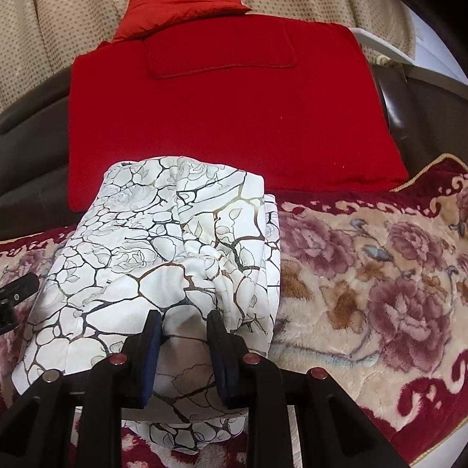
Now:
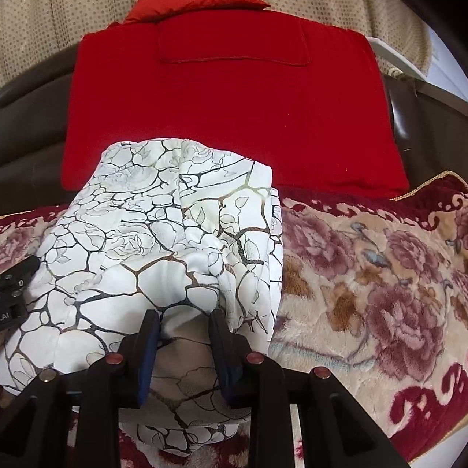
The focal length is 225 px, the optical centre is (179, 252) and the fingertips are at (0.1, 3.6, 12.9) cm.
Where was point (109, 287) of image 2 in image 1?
[112, 295]
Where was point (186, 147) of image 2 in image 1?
[182, 165]
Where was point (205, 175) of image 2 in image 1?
[200, 191]
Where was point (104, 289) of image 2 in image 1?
[108, 298]
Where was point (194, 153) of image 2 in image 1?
[190, 170]
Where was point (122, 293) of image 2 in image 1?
[123, 298]
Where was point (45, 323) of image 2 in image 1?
[57, 336]
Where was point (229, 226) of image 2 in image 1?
[224, 236]
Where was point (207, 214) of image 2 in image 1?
[204, 227]
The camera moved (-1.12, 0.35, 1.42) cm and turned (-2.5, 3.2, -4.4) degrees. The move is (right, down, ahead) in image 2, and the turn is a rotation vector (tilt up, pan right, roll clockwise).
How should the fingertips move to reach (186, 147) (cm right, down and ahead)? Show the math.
In image 1: (182, 165)
Lens distortion: small
With the camera's turn undone = (182, 165) rotated by (2.5, -3.2, 4.4) degrees = (177, 154)
Disparity in x = 177 - 186 = -9 px, too small to triangulate
Depth: about 22.2 cm
Right of the camera: about 0.8 cm
Down from the camera: about -11.2 cm
Offset = (right, down, depth) - fingertips = (0.8, -11.2, 22.2) - (0.1, 3.6, 12.9) = (0.7, -14.8, 9.3) cm
Is that point where the fingertips would close? no
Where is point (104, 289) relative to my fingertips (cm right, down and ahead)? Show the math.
In image 1: (108, 298)
Lens distortion: too large to triangulate
Depth: about 12.0 cm
Right of the camera: about -4.2 cm
Down from the camera: about 2.0 cm
Offset = (right, down, depth) - fingertips = (-4.2, 2.0, 12.0) - (0.1, 3.6, 12.9) = (-4.3, -1.6, -0.9) cm
Is that point where the fingertips would close? maybe
